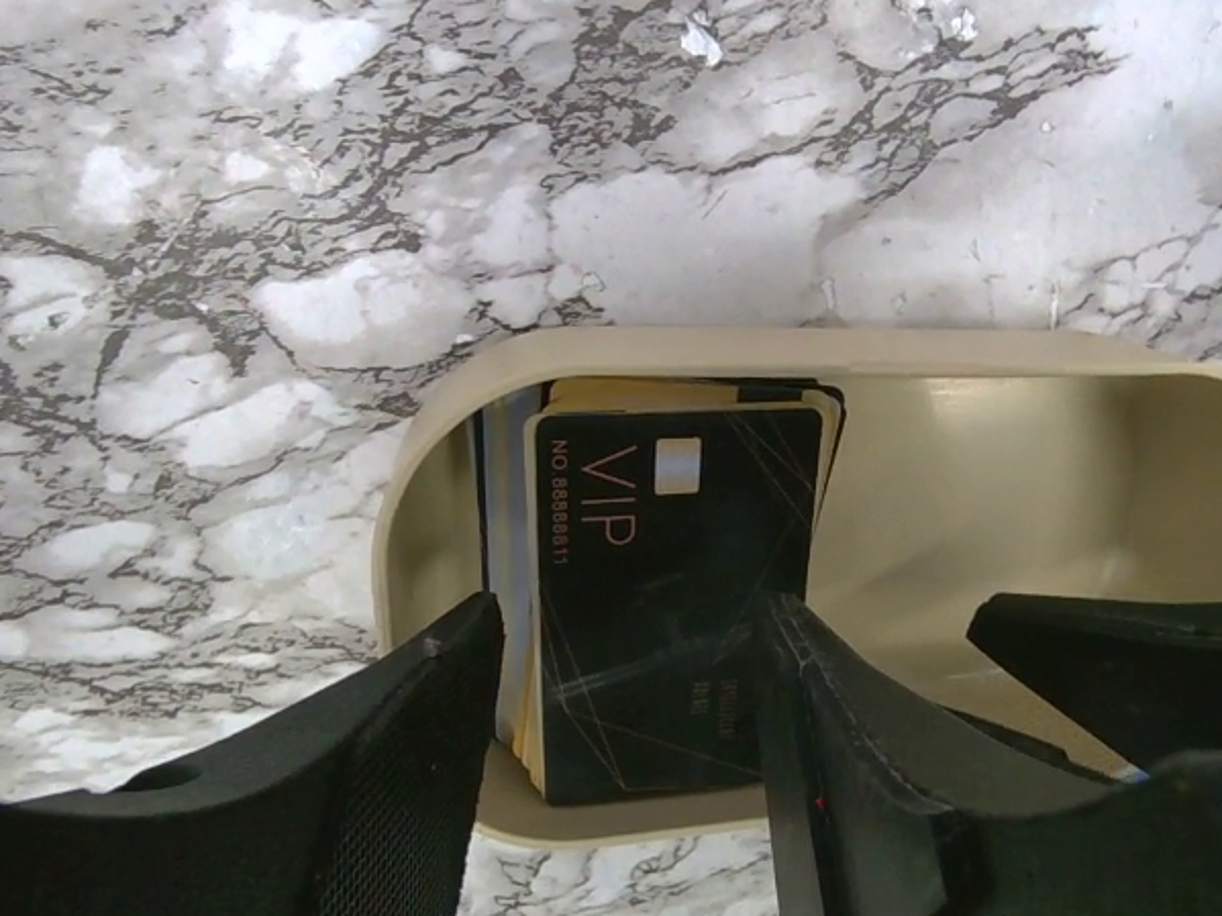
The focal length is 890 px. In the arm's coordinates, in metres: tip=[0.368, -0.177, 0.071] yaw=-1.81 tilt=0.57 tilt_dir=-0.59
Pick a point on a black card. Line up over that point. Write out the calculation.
Black card: pixel (676, 494)
Going straight down, the gripper lands at: (606, 561)
Offset right in the image: about 0.013 m
Offset up in the image: about 0.013 m
Image right, in the arm's axes = (cos(yaw), sin(yaw)) = (cos(-1.81), sin(-1.81)) = (-0.237, -0.972)
Image up, in the arm's axes = (-sin(yaw), cos(yaw)) = (0.972, -0.237)
Move = offset right * image right + offset up * image up = 0.013 * (-0.237, -0.972) + 0.013 * (0.972, -0.237) = (0.010, -0.016) m
Goal = tip + move = (0.368, -0.177) + (0.010, -0.016) = (0.378, -0.193) m
Length of the move = sqrt(0.010^2 + (-0.016)^2) = 0.019 m
Lined up before the move (within 0.02 m)? 0.019 < 0.02, so yes
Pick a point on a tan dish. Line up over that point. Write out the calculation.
Tan dish: pixel (1065, 460)
Going straight down, the gripper lands at: (606, 561)
Offset right in the image: about 0.123 m
Offset up in the image: about 0.001 m
Image right, in the arm's axes = (cos(yaw), sin(yaw)) = (cos(-1.81), sin(-1.81)) = (-0.237, -0.972)
Image up, in the arm's axes = (-sin(yaw), cos(yaw)) = (0.972, -0.237)
Move = offset right * image right + offset up * image up = 0.123 * (-0.237, -0.972) + 0.001 * (0.972, -0.237) = (-0.028, -0.120) m
Goal = tip + move = (0.368, -0.177) + (-0.028, -0.120) = (0.340, -0.297) m
Length of the move = sqrt((-0.028)^2 + (-0.120)^2) = 0.123 m
Lined up before the move (within 0.02 m)? 0.123 >= 0.02, so no
